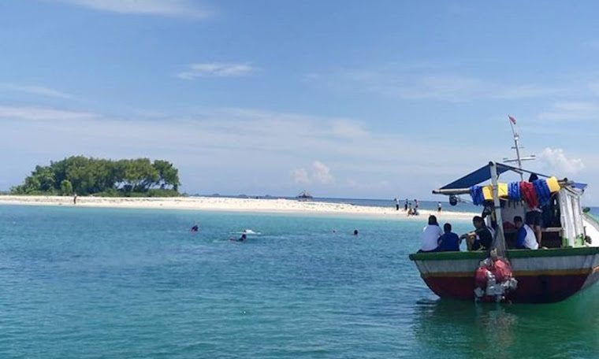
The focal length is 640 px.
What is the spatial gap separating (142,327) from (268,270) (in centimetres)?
1211

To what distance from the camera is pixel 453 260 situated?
739 inches

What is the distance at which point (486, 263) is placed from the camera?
18.0m

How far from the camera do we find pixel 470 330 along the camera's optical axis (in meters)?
16.3

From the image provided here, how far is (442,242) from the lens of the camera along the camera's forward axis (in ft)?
63.9

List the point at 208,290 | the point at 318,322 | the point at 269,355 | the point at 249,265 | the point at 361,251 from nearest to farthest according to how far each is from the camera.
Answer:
1. the point at 269,355
2. the point at 318,322
3. the point at 208,290
4. the point at 249,265
5. the point at 361,251

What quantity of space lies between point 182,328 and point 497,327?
805 centimetres

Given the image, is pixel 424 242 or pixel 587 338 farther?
pixel 424 242

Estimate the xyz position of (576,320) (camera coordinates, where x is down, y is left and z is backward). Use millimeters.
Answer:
(3932, -7742, -17938)

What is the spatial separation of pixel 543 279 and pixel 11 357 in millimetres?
13765

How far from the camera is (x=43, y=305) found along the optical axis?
18766mm

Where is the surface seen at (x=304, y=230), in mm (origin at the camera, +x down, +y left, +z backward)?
(4695, -473, -59281)

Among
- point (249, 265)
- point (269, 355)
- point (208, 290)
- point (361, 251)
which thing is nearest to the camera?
point (269, 355)

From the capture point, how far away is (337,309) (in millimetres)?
18953

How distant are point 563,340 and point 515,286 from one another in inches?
105

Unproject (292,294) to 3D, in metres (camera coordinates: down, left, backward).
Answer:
(3.86, 0.22, -21.48)

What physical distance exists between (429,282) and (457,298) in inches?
38.1

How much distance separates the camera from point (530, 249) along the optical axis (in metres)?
18.0

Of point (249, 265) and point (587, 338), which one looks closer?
point (587, 338)

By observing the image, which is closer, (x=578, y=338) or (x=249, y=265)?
(x=578, y=338)

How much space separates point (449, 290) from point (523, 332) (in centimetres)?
365

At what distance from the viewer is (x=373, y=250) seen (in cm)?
3953

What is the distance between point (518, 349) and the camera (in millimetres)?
14492
